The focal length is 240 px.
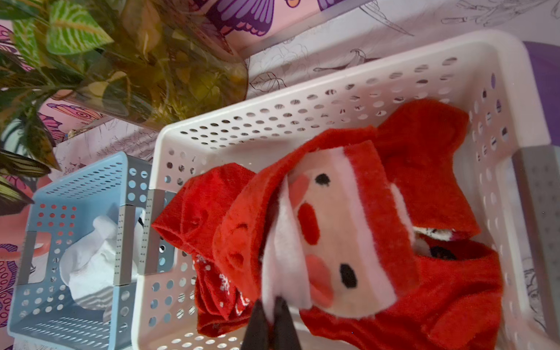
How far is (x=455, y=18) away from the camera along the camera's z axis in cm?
22.5

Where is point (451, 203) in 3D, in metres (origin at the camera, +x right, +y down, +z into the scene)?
(0.115, 0.018, 0.172)

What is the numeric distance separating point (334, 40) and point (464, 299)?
25.2 centimetres

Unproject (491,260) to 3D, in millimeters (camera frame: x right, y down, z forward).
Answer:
(130, 49, 158)

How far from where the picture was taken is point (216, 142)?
11.19 inches

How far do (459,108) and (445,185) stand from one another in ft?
0.190

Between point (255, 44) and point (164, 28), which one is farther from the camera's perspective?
point (255, 44)

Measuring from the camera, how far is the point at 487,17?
214 mm

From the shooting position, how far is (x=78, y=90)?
7.86 inches

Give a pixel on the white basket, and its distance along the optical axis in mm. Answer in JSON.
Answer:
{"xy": [304, 88], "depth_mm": 188}

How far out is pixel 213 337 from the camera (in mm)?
239

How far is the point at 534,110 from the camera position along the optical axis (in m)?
0.123

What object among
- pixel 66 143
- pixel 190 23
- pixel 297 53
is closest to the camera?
pixel 190 23

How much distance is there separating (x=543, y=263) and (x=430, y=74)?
11.3cm

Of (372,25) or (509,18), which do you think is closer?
(509,18)

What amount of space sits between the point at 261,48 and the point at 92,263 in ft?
1.214

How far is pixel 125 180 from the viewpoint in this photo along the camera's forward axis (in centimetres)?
27.6

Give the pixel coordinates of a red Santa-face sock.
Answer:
[341, 231]

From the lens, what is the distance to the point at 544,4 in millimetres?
198
